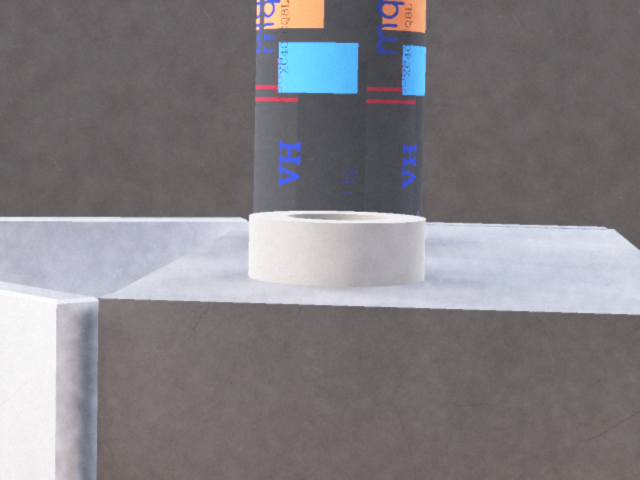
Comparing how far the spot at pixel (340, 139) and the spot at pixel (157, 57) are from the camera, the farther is the spot at pixel (157, 57).
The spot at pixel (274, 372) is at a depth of 1.5 feet.
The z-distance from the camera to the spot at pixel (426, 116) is 12.0 feet.
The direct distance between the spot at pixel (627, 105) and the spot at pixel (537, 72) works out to 0.7 feet.
